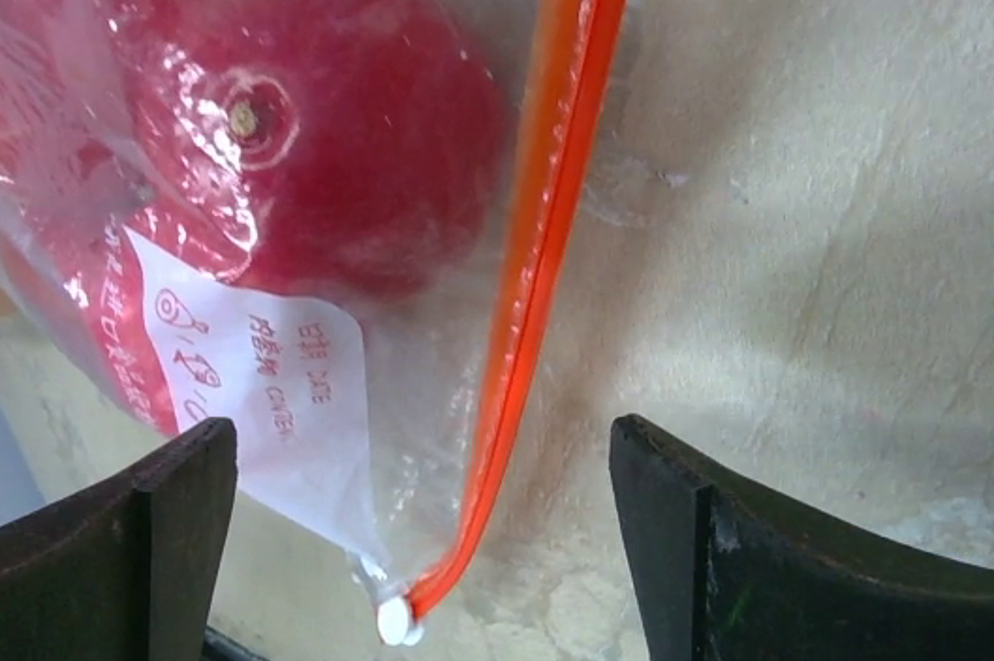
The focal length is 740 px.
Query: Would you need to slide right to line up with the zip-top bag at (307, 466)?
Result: no
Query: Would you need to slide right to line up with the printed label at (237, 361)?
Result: no
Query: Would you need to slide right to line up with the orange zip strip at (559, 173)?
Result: yes
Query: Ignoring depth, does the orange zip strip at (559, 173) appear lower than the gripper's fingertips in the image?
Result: No.
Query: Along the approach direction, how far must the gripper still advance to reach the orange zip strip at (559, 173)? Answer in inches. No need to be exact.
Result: Estimated 1 inch.
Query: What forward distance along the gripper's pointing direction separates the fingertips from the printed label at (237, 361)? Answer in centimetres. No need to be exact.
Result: 2 centimetres along the approach axis.
